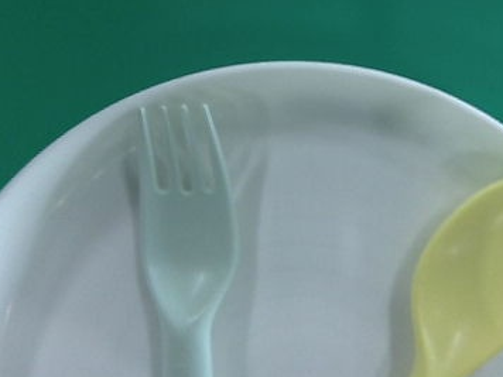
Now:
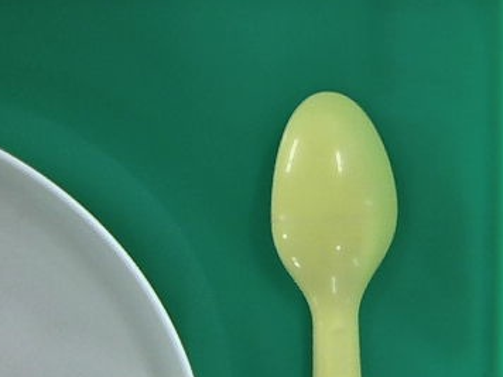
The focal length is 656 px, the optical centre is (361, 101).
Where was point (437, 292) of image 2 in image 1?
out of view
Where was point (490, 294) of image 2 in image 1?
out of view
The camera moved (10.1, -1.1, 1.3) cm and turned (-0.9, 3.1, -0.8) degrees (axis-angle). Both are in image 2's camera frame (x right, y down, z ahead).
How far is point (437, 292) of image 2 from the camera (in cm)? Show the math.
Same point in image 1: out of view, so can't triangulate
Estimated depth ≈ 18.0 cm
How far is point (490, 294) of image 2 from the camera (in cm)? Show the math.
Same point in image 1: out of view, so can't triangulate
Estimated depth ≈ 18.1 cm
